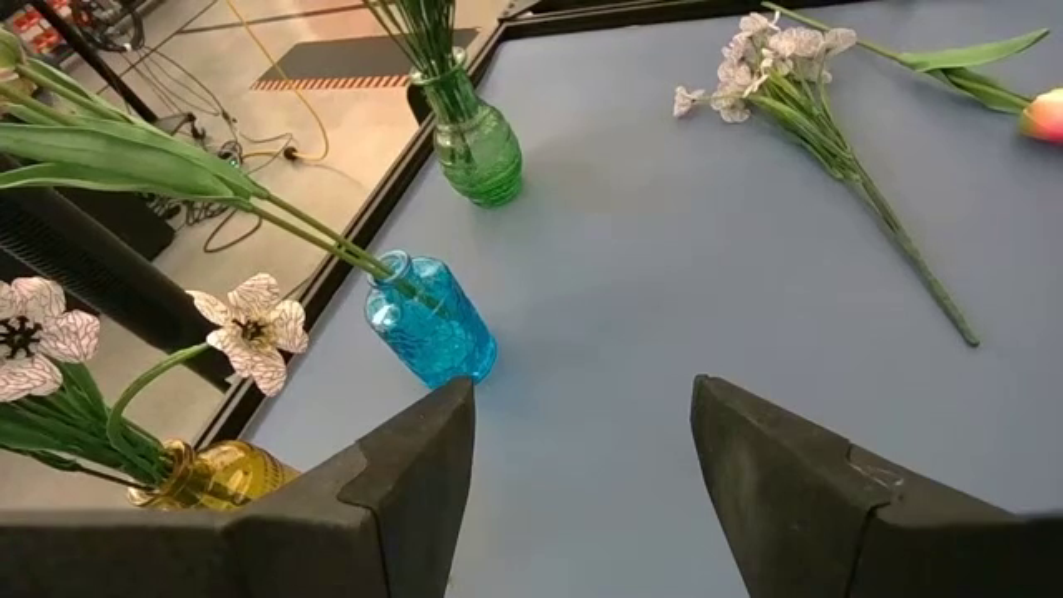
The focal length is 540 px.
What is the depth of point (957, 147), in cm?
38.8
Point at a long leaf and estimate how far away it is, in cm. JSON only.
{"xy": [987, 52], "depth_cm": 39.7}
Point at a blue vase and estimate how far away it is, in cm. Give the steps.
Pixel: (422, 316)
Edge pixels: (394, 350), (461, 291)
Apparent size = sqrt((461 - 394)**2 + (350 - 291)**2) = 89 px
Real size ~ 5.8 cm
Depth = focal length * real size / apparent size = 540 * 5.8 / 89 = 35.2 cm
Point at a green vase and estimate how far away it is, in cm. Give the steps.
Pixel: (477, 148)
Edge pixels: (439, 76), (504, 203)
Apparent size = sqrt((504 - 439)**2 + (203 - 76)**2) = 143 px
Real size ~ 12.4 cm
Depth = focal length * real size / apparent size = 540 * 12.4 / 143 = 46.8 cm
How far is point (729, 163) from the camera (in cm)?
44.7
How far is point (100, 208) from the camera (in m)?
2.130
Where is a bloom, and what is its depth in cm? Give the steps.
Pixel: (259, 321)
Edge pixels: (222, 351), (280, 294)
Apparent size = sqrt((280 - 222)**2 + (351 - 294)**2) = 81 px
Real size ~ 3.6 cm
Depth = focal length * real size / apparent size = 540 * 3.6 / 81 = 24.0 cm
